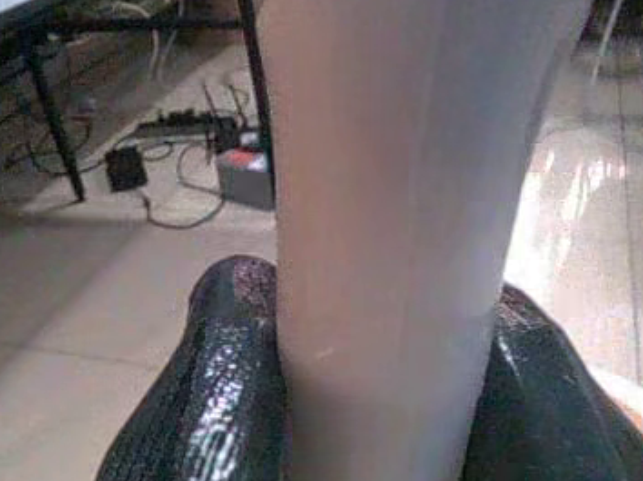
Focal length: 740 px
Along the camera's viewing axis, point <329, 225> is 0.06 m out.
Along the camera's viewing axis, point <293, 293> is 0.07 m out.
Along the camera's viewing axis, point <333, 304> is 0.06 m out.
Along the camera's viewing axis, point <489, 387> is 0.08 m out.
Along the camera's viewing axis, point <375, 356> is 0.06 m out.
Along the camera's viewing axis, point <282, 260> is 0.07 m out.
